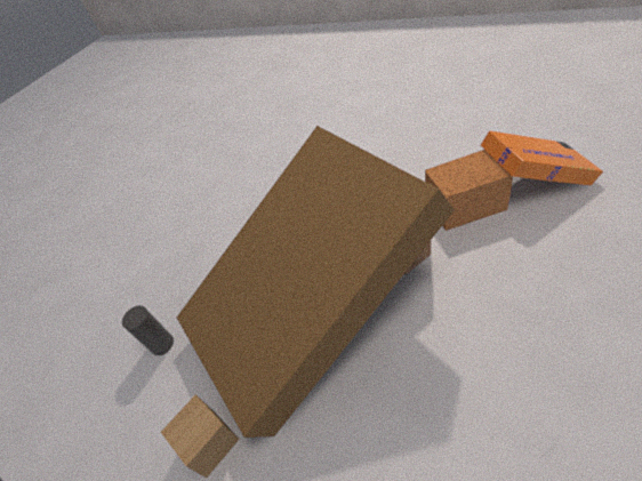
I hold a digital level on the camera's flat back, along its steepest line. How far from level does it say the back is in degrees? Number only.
43
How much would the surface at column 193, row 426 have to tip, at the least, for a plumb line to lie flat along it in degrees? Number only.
90
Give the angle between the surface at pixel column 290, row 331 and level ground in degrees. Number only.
26
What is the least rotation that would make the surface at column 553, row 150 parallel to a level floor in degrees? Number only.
30
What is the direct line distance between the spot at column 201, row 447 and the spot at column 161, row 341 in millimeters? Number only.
121
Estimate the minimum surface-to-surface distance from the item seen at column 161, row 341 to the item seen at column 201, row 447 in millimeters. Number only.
82
